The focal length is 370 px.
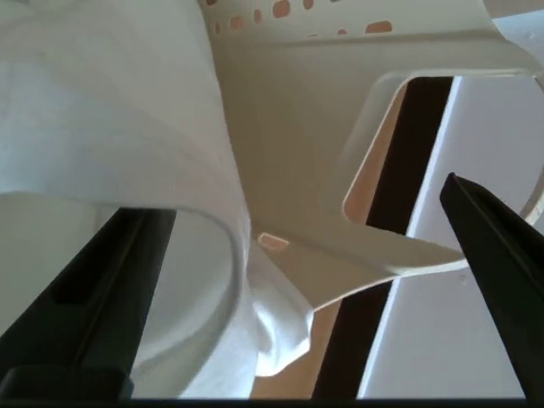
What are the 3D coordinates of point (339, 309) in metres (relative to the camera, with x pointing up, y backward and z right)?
(-0.212, -0.739, 0.136)

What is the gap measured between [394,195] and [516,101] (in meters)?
0.25

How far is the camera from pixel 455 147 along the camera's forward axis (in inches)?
25.45

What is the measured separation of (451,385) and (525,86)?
48.3 cm

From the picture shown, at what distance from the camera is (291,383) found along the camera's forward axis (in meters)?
0.69

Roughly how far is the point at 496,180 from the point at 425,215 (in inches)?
5.08

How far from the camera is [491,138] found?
599 millimetres

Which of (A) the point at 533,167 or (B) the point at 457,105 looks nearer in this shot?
(A) the point at 533,167

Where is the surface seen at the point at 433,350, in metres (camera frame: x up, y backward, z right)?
(-0.237, -0.588, 0.261)

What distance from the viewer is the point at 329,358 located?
2.410 ft

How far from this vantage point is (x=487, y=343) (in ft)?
1.74

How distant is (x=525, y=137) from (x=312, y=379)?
57.5 centimetres

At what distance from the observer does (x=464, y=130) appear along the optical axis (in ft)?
2.10

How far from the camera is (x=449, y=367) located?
0.56 metres

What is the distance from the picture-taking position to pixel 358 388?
0.67 meters

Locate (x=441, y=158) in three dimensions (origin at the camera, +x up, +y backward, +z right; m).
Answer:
(0.083, -0.662, 0.308)

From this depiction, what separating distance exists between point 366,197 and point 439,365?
32.0cm

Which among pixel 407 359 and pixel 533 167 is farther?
pixel 407 359

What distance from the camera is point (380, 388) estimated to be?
2.115 feet

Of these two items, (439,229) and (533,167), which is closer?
(533,167)

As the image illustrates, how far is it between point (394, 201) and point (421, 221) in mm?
69
